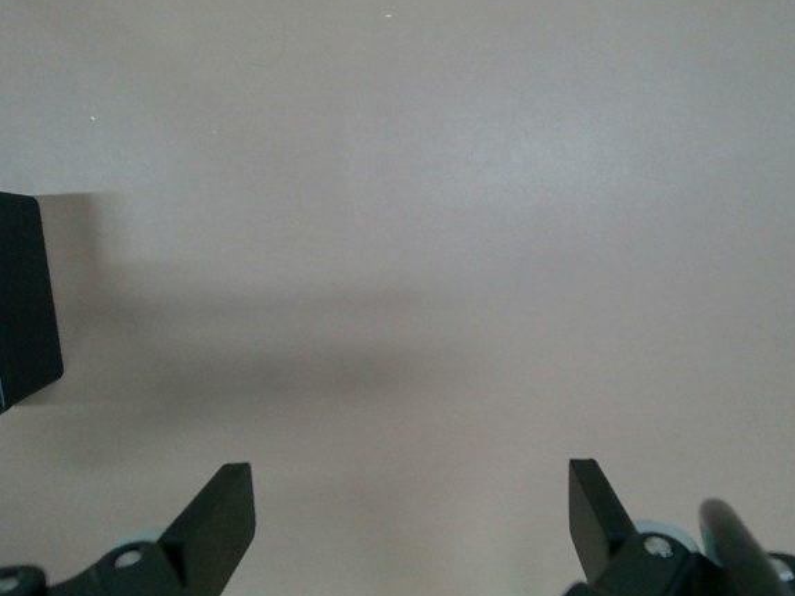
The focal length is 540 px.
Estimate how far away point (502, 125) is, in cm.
61.6
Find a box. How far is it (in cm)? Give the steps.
Pixel: (25, 302)
Endpoints: (31, 197), (31, 394)
Size in pixels = 394 − 197 = 197 px
Actual size ≈ 22.3 cm
Depth = focal length × actual size / size in pixels = 540 × 22.3 / 197 = 61.1 cm
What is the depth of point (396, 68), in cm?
61.0
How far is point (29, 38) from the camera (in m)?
0.609
